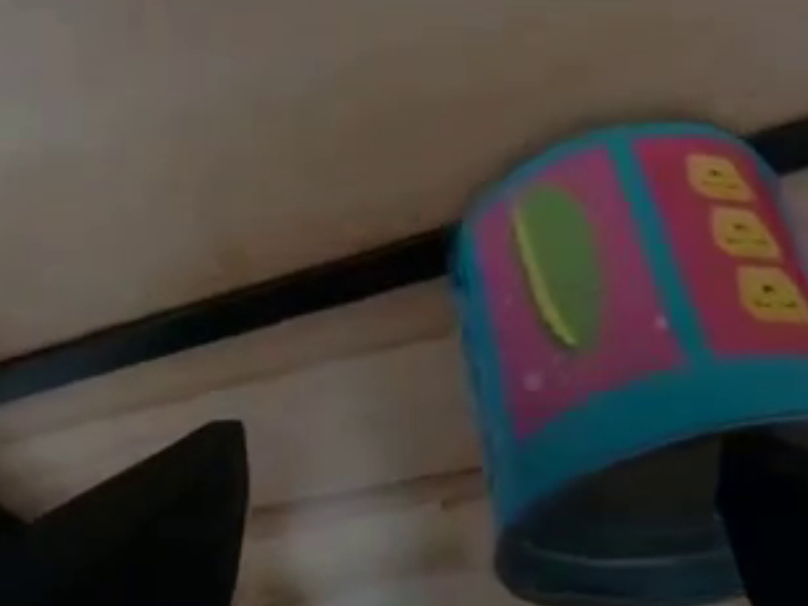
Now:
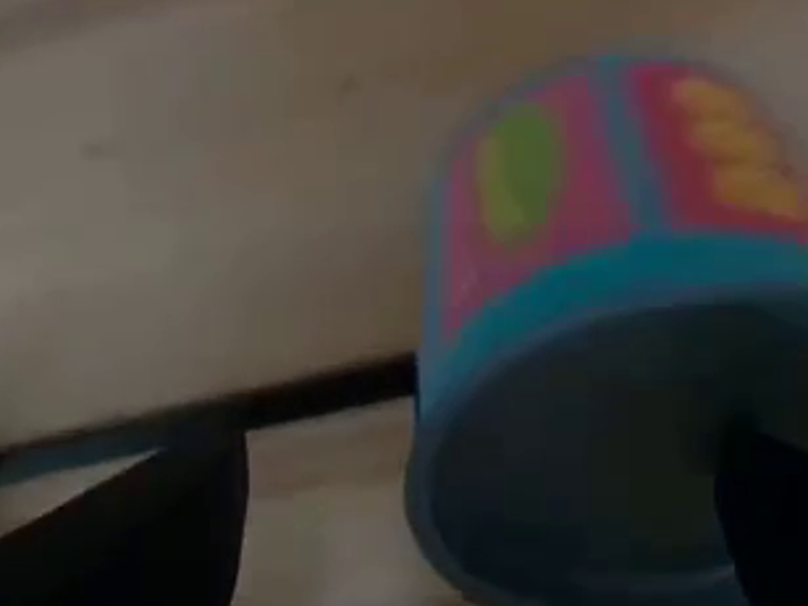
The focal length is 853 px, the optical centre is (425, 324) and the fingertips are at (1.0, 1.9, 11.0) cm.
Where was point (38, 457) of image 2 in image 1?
[30, 370]
